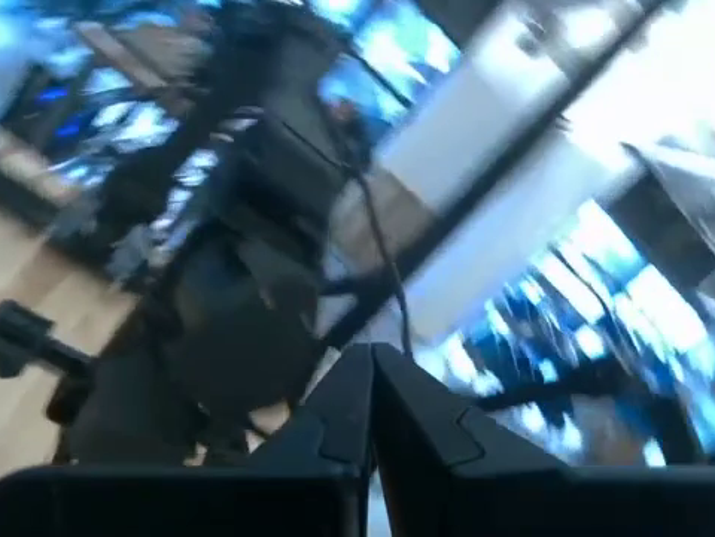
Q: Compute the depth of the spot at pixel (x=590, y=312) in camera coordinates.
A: 4087 millimeters
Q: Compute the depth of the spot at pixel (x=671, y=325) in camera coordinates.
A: 3989 millimeters
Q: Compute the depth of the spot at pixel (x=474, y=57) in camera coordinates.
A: 3816 millimeters
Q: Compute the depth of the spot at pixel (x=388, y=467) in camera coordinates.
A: 87 millimeters
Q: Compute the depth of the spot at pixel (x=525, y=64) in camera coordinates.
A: 3794 millimeters
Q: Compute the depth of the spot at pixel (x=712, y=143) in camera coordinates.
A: 3055 millimeters
